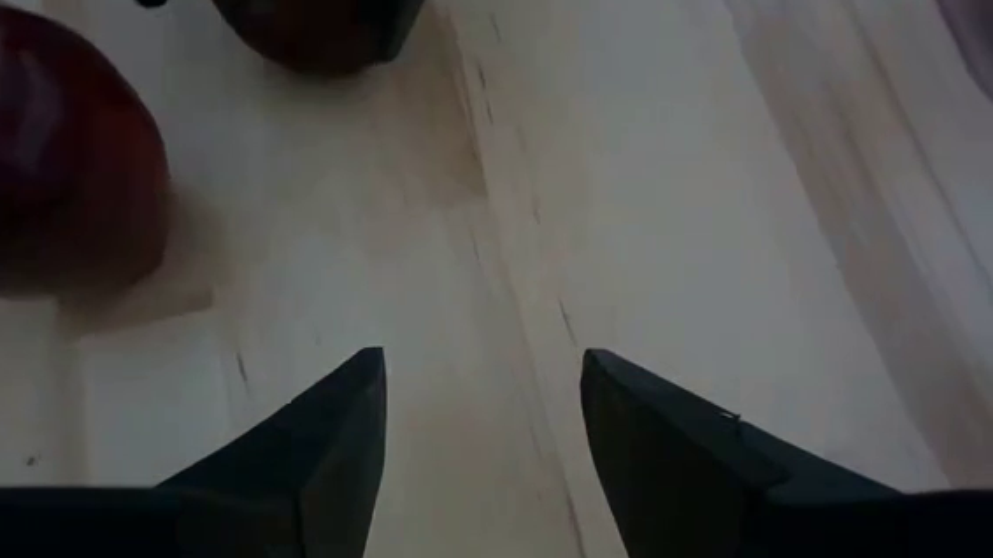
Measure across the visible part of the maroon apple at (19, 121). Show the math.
Physical span: about 6.4 cm
Edges: (19, 9), (19, 293)
Apparent span = 293 - 9 = 284 px
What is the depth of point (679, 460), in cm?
7.2
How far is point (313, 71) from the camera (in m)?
0.18
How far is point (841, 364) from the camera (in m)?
0.18
